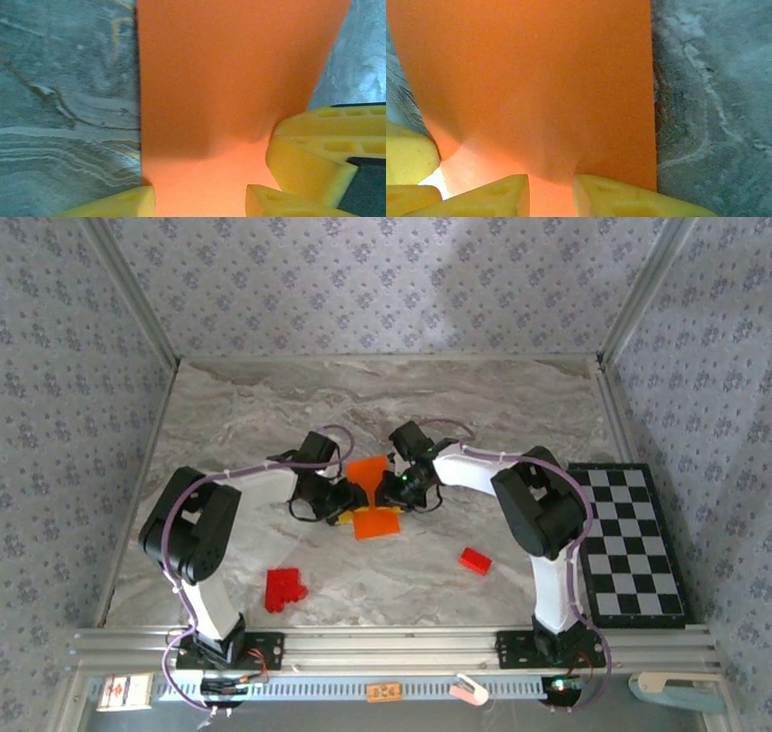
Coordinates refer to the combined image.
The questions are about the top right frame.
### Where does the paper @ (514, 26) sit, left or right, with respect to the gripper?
left

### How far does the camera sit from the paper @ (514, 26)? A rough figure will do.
3 inches

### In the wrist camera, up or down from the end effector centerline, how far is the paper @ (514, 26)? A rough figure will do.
up: 2 inches

